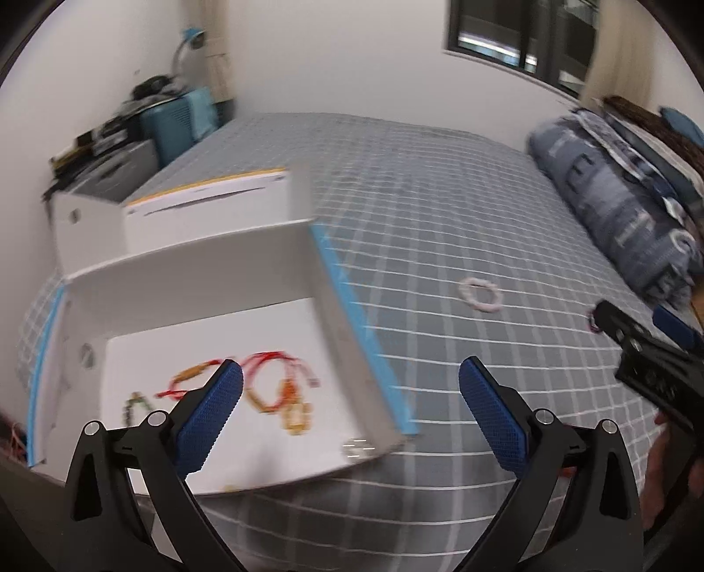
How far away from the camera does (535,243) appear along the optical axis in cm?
53.0

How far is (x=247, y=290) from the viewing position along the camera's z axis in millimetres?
312

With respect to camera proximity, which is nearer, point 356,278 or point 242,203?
point 356,278

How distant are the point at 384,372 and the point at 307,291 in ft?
0.656

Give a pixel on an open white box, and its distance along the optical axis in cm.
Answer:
[352, 307], 20.6 cm

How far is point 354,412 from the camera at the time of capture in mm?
256

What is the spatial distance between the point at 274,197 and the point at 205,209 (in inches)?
5.23

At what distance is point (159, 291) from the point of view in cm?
26.3

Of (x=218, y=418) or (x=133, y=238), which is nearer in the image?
(x=218, y=418)

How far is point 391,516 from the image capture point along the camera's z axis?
17.7cm

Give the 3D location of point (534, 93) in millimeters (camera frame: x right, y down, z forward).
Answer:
(816, -864, 744)

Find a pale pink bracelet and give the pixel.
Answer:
(479,293)

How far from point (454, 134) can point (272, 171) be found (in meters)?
0.879

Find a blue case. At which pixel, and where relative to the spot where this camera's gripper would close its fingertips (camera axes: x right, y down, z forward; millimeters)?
(176, 123), offset (-686, -688, 621)

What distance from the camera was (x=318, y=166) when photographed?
0.727 m

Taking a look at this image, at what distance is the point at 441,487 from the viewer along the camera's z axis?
0.195 meters

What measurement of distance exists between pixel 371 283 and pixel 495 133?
3.561ft

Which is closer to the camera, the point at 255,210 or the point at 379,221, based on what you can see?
the point at 255,210

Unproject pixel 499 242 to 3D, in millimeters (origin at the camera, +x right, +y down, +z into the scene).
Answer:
(320, -100, 512)

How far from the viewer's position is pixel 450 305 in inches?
14.42
